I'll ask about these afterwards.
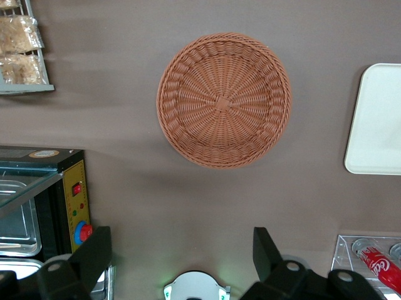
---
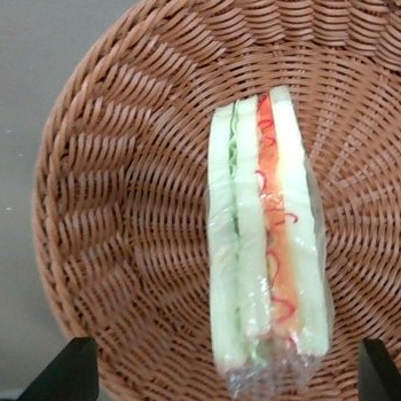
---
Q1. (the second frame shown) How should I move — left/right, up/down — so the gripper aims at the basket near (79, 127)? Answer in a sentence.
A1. Before approaching the basket near (79, 127), the arm must first move 90 millimetres left and 79 millimetres up.

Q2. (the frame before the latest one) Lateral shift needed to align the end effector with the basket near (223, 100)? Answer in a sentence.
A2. In the left-right direction, the basket near (223, 100) is displaced from the claw by 66 millimetres right.

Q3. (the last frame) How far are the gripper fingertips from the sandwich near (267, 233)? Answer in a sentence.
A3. From the fingertips, the distance to the sandwich near (267, 233) comes to 53 millimetres.

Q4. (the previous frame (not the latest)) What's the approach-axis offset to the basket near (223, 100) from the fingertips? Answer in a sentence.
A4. Along the gripper's pointing direction, the basket near (223, 100) lies ahead of the fingertips by 431 millimetres.

